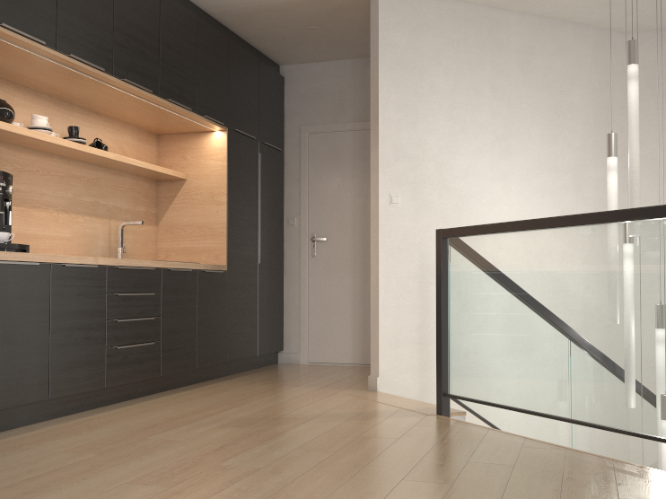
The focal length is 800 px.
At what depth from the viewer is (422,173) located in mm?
5450

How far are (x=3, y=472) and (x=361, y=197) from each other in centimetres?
452

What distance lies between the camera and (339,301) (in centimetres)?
699

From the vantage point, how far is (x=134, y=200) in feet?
19.2

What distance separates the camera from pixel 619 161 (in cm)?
632

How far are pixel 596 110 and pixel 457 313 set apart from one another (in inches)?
111

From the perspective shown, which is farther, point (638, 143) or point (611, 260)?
point (638, 143)

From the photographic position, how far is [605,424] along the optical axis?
10.8 ft

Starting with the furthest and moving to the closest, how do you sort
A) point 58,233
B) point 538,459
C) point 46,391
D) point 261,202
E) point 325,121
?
point 325,121
point 261,202
point 58,233
point 46,391
point 538,459

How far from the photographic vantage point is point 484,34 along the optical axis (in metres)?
5.74

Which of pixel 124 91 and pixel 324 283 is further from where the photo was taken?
pixel 324 283

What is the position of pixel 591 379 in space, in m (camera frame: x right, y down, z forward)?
(1.08, 0.55, 3.38)

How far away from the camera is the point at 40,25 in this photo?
3.94m

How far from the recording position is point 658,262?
309cm

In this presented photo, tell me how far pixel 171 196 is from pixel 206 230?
40 centimetres

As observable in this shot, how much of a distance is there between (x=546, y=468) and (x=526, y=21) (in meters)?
3.88

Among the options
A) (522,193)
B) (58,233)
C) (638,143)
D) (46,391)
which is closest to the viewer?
(46,391)

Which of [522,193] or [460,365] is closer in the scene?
[460,365]

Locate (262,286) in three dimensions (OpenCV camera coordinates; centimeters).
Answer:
(-59, 31, 667)

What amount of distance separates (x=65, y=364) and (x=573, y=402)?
8.24 feet

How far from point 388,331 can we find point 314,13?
95.1 inches

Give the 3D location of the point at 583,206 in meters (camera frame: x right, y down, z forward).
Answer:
(1.90, -0.32, 6.12)

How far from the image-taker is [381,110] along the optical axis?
532 cm
